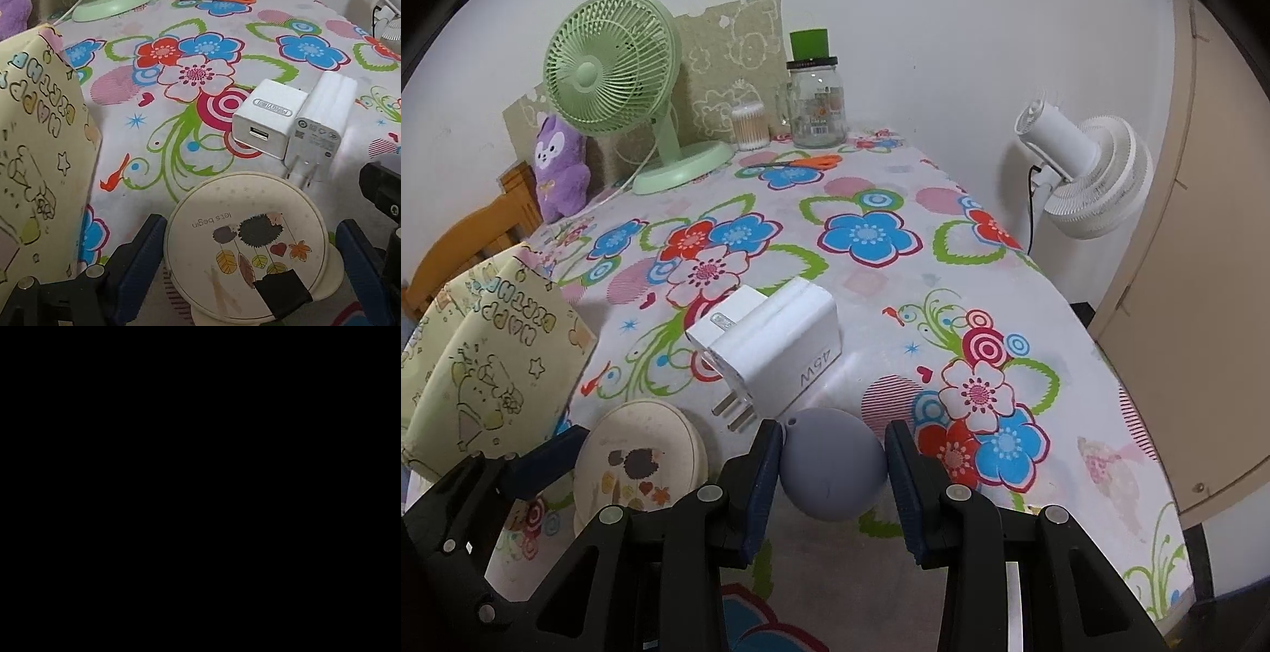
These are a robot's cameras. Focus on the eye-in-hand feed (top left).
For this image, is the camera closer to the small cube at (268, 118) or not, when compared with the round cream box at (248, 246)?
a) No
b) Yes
a
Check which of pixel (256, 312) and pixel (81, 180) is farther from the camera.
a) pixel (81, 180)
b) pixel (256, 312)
a
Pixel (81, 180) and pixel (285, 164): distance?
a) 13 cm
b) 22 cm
a
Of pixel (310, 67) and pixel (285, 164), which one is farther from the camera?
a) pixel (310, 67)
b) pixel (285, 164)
a
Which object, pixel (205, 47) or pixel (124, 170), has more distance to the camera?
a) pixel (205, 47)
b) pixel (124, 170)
a
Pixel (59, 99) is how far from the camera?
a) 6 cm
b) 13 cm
b
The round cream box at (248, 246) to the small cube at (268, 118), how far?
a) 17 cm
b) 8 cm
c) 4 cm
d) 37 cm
b
